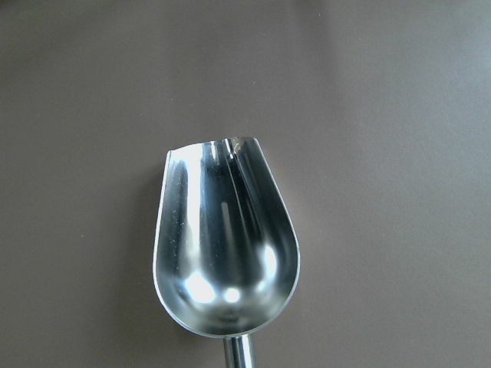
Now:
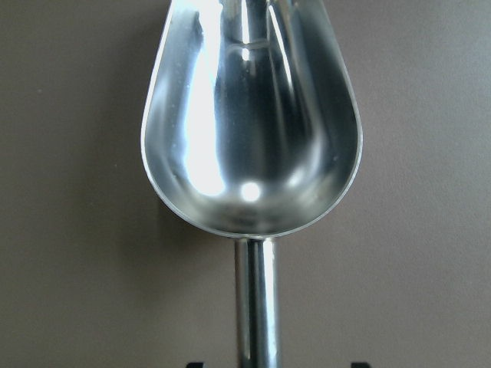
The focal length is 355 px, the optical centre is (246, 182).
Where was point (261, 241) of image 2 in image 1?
[239, 338]
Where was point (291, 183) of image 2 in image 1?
[259, 287]
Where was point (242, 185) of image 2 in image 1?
[226, 291]
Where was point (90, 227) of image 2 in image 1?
[125, 331]
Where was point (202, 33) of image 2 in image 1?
[188, 186]
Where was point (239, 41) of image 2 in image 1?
[214, 186]
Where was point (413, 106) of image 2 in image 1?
[347, 211]
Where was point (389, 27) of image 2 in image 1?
[321, 155]
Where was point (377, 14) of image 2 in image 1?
[311, 148]
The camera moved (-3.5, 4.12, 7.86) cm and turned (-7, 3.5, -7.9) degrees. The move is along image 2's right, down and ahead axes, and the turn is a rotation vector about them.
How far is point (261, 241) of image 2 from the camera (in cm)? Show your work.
Match in image 1: (239, 338)
Lens distortion: small
Corrected for the turn = (239, 338) rotated by (7, -3.5, 7.9) degrees = (200, 286)
Parallax in x = 200 - 261 = -61 px
Pixels from centre = 200 - 246 = -46 px
Depth = (focal length * move right - pixels from centre * move ahead) / parallax = (355 * (-3.5) - (-46) * 7.86) / (-61) = (-1242.5 - (-361.56)) / (-61) = -880.94 / (-61) = 14.4 cm
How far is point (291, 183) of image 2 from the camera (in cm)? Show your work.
Match in image 1: (259, 287)
Lens distortion: small
Corrected for the turn = (259, 287) rotated by (7, -3.5, 7.9) degrees = (226, 241)
Parallax in x = 226 - 291 = -65 px
Pixels from centre = 226 - 246 = -20 px
Depth = (focal length * move right - pixels from centre * move ahead) / parallax = (355 * (-3.5) - (-20) * 7.86) / (-65) = (-1242.5 - (-157.2)) / (-65) = -1085.3 / (-65) = 16.7 cm
